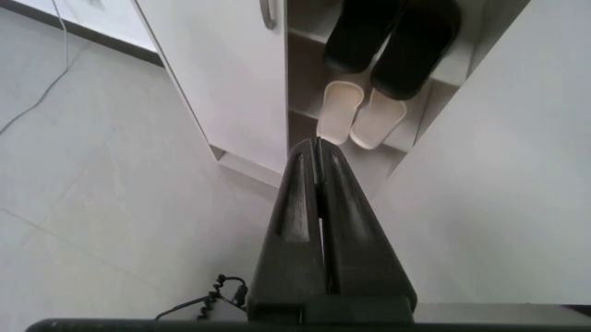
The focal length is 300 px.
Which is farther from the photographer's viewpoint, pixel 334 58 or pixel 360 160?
pixel 360 160

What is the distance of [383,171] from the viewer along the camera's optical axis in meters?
0.913

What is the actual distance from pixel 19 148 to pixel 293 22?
1307 mm

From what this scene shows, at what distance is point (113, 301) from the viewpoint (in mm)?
984

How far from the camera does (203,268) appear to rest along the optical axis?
0.994 meters

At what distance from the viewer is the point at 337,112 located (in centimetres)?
73.1

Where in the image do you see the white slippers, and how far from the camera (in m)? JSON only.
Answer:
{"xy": [363, 112], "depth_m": 0.726}

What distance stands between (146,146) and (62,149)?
1.150ft

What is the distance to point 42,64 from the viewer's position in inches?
53.24

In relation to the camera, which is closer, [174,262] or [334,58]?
[334,58]

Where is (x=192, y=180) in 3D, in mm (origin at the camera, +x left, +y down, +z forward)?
(362, 59, 1104)

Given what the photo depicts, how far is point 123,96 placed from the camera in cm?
126.1

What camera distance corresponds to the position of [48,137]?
122.6 cm

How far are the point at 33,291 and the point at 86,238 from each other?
22.8cm

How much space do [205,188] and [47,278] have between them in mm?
608

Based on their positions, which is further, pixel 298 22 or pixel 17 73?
pixel 17 73

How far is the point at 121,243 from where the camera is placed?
3.429 ft

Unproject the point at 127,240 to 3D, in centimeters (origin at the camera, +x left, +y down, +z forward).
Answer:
(57.0, 26.5, 104.9)
